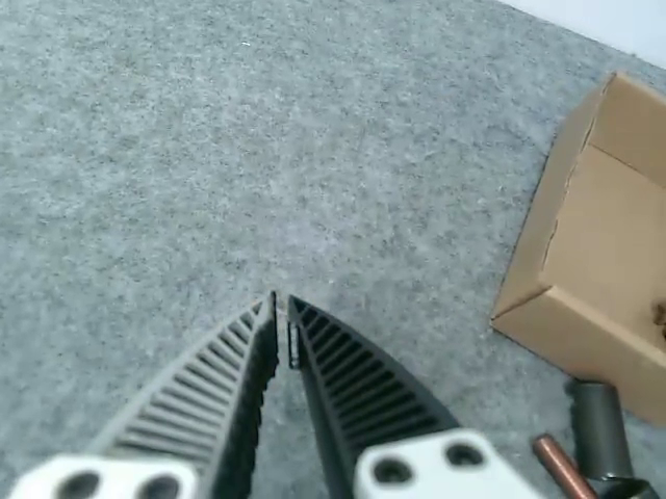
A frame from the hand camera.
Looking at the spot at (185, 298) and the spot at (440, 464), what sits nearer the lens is the spot at (440, 464).
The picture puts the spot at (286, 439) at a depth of 17 cm.
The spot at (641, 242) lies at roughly 27 cm from the camera.
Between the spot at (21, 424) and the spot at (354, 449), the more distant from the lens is the spot at (21, 424).
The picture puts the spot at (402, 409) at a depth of 9 cm.
